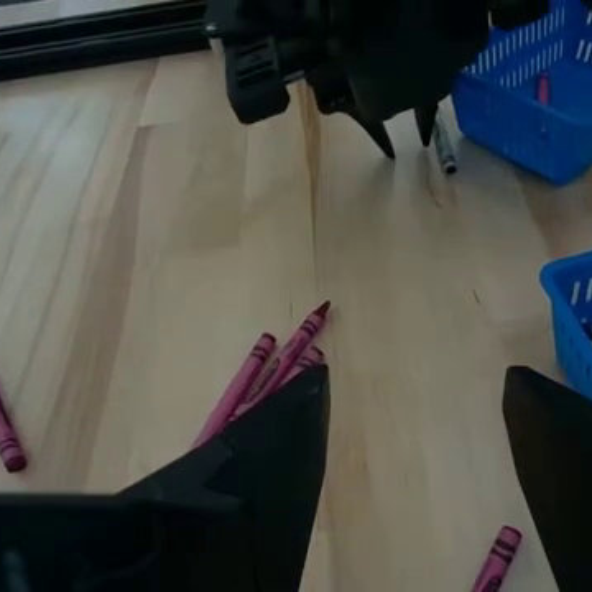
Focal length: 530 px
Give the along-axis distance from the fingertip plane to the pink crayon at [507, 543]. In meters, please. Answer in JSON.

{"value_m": 0.066}

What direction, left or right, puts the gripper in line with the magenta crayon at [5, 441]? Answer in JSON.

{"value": "left"}

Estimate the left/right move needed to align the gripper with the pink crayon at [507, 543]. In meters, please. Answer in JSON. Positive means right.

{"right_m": 0.042}

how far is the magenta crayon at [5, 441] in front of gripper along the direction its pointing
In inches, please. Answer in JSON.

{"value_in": 4.7}

